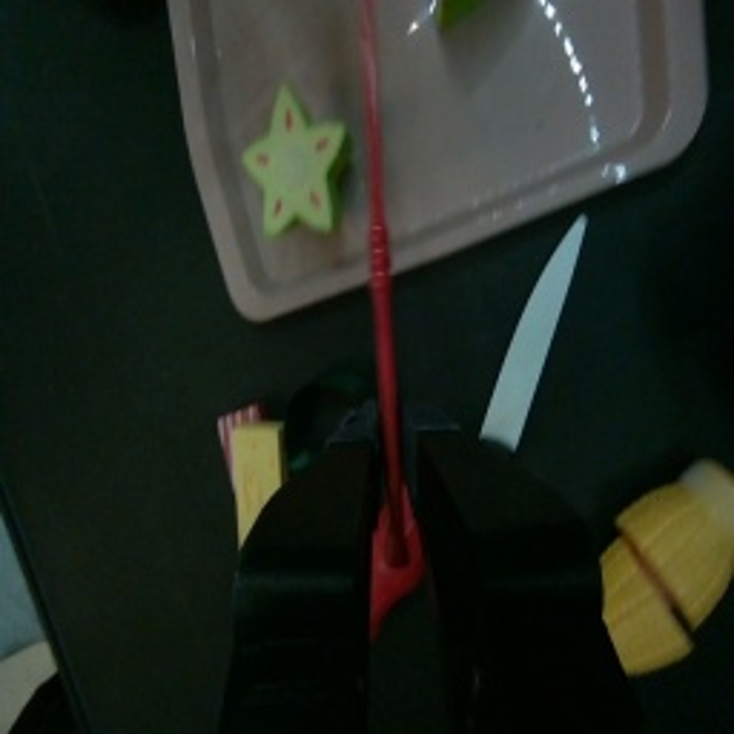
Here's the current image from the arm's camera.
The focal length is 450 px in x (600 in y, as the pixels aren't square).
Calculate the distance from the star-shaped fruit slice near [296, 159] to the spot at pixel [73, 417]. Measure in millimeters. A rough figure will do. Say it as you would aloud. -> Two hundred nine millimetres
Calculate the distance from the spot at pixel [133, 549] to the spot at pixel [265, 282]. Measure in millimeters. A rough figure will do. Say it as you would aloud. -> One hundred sixty-three millimetres
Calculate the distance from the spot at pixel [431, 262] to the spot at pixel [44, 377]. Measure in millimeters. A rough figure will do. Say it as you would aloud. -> Two hundred sixty-nine millimetres
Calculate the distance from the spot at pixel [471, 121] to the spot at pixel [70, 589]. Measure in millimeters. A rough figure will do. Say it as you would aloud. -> Three hundred forty millimetres
